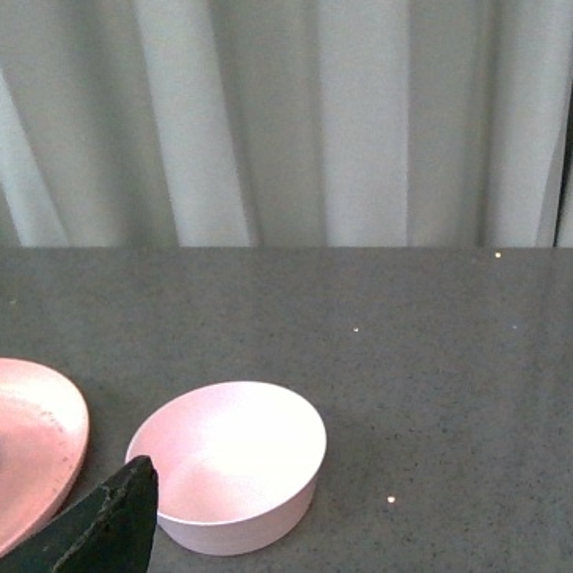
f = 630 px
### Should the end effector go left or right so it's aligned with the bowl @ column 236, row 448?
It's left for the bowl @ column 236, row 448.

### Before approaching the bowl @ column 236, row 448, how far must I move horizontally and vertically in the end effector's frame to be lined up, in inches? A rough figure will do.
You'd move 4 in to the left and 8 in down.

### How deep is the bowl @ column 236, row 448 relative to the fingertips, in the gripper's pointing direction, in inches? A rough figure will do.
Roughly 10 in ahead of the tips.

